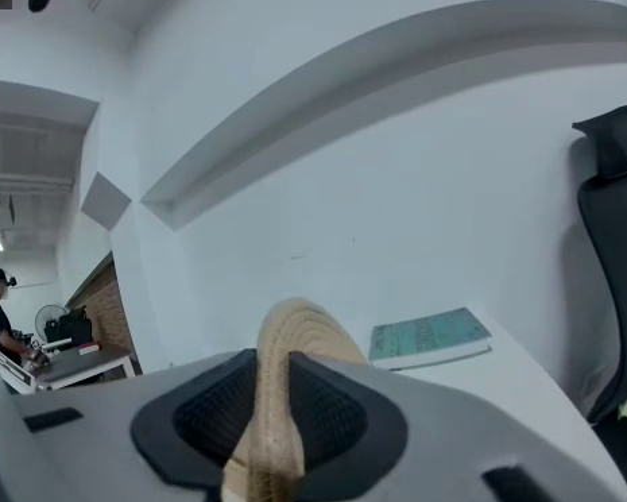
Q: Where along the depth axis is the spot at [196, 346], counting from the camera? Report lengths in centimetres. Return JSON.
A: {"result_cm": 75.0}
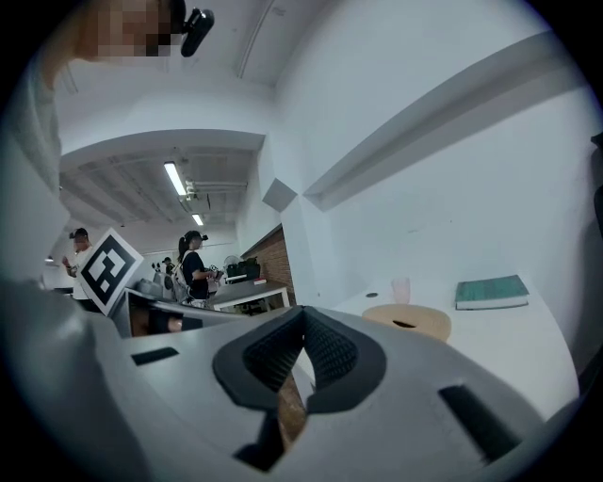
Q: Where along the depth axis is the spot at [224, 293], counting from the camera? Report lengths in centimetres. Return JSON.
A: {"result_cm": 153.8}
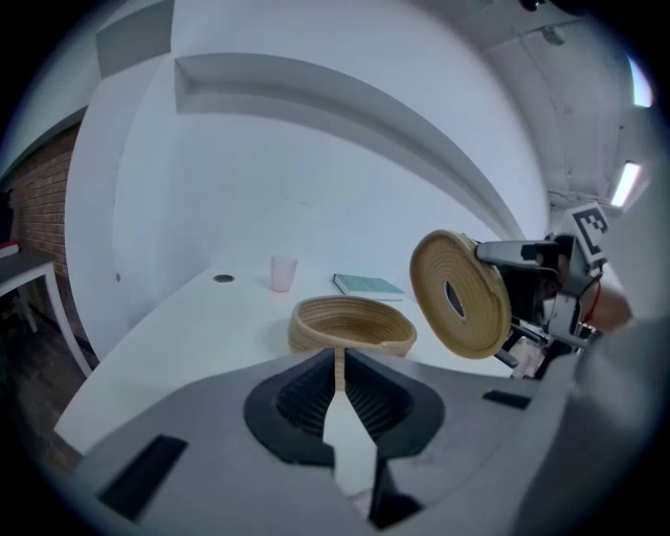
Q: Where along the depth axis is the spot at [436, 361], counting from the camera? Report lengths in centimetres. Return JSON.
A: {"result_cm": 27.0}
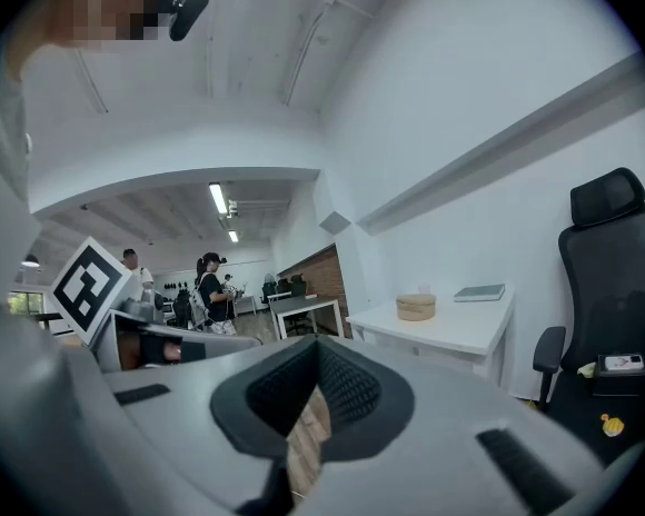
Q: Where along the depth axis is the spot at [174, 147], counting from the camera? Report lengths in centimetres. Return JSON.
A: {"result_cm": 107.8}
